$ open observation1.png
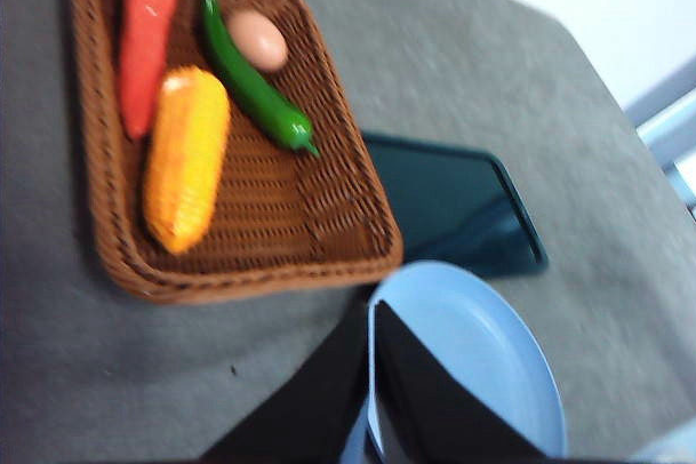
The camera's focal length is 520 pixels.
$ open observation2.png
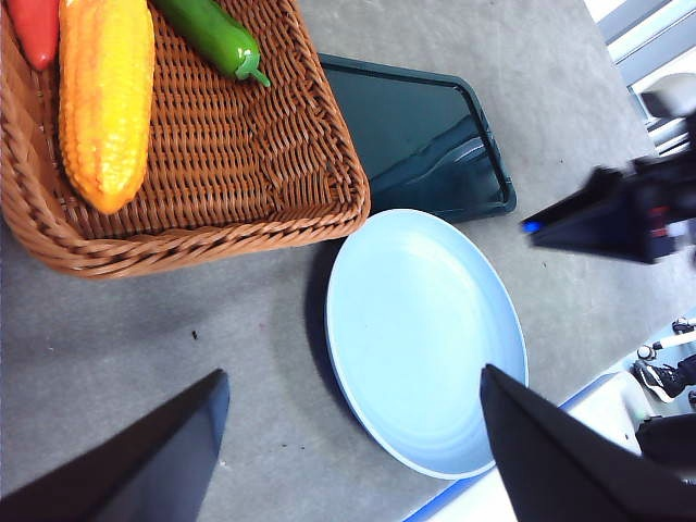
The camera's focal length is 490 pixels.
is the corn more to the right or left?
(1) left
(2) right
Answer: (1) left
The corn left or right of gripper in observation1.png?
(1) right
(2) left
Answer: (2) left
